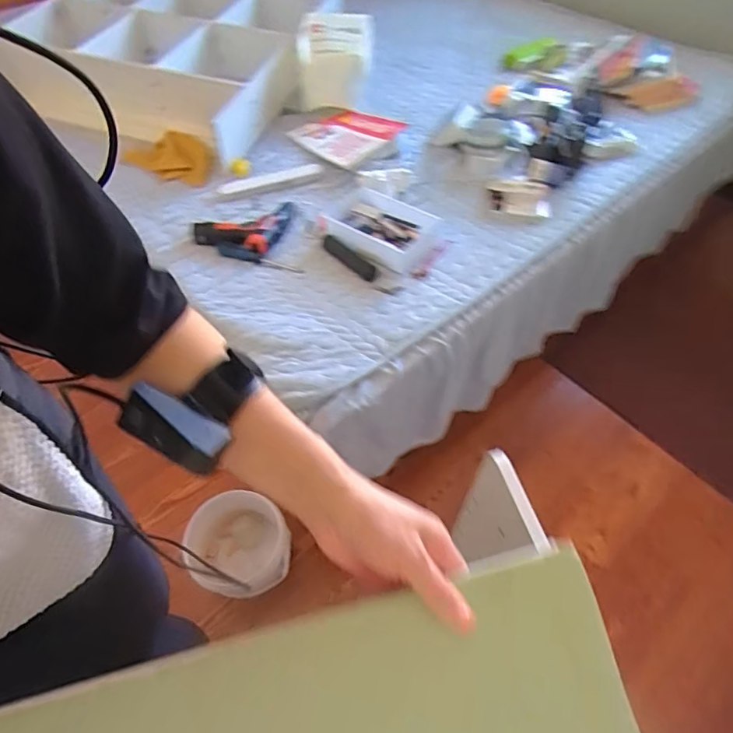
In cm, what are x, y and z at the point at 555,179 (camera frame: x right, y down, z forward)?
(44.6, -44.1, 123.3)

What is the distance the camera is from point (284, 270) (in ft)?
3.579

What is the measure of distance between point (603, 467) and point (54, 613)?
1173 mm

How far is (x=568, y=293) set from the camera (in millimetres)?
1253

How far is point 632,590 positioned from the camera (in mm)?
1114

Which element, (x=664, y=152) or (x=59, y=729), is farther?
(x=664, y=152)

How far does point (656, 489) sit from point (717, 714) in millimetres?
444

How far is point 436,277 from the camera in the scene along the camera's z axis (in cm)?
104.7

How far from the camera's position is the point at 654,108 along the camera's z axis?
1.432m

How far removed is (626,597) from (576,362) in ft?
1.956

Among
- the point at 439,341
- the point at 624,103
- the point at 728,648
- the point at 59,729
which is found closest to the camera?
the point at 59,729

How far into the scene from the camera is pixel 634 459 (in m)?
1.284

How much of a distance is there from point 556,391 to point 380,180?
733 millimetres

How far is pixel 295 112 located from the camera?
146.6 cm

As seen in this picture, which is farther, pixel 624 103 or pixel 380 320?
pixel 624 103

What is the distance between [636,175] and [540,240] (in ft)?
1.127

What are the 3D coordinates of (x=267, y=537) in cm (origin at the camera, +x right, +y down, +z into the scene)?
(-21.6, 37.2, 114.1)

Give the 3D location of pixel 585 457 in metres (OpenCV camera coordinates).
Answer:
(0.544, 0.227, 1.300)

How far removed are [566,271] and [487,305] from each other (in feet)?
0.905

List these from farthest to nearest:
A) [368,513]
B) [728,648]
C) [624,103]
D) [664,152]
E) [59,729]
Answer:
1. [624,103]
2. [664,152]
3. [728,648]
4. [59,729]
5. [368,513]

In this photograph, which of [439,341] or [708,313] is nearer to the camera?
[439,341]

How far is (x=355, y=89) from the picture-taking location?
1.439 metres

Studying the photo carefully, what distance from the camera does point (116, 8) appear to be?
161.6cm
